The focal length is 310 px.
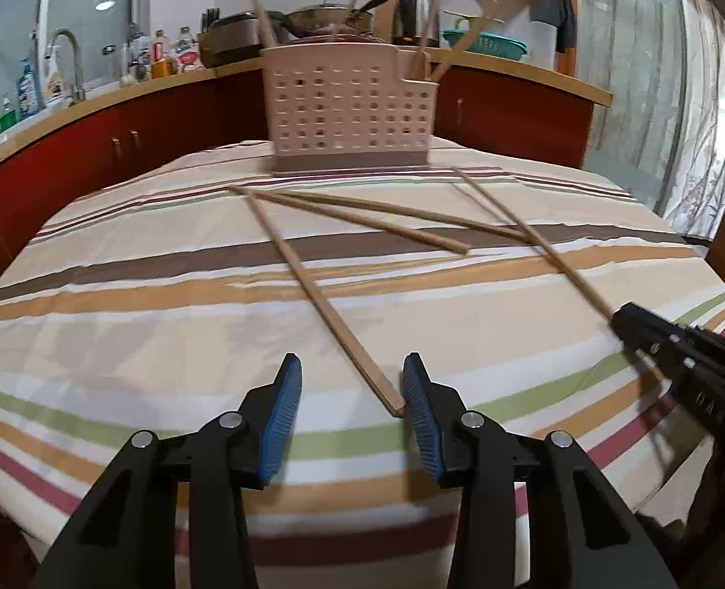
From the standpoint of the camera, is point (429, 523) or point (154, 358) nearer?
point (429, 523)

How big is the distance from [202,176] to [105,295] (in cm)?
22.4

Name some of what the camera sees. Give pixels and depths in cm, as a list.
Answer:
- bench (130, 314): 15.0 cm
- perforated pink utensil caddy (348, 111): 27.2 cm

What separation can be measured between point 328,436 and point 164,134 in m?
0.914

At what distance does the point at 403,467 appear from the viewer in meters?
0.099

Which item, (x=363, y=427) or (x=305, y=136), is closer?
(x=363, y=427)

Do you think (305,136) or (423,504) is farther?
(305,136)

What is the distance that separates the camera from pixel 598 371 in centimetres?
12.5

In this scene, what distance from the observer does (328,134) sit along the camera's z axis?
28.7cm

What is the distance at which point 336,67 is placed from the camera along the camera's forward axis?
23.8 centimetres

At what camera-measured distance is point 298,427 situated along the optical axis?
0.110 metres

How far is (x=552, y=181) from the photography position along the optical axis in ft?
1.152

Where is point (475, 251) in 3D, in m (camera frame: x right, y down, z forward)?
(0.080, -0.030, 0.203)

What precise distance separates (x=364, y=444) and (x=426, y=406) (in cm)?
3.4

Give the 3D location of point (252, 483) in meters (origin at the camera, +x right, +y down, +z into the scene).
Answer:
(-0.028, 0.048, 0.063)

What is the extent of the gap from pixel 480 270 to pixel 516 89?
622mm

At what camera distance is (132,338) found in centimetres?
13.6

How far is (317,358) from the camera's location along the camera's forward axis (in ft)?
0.447
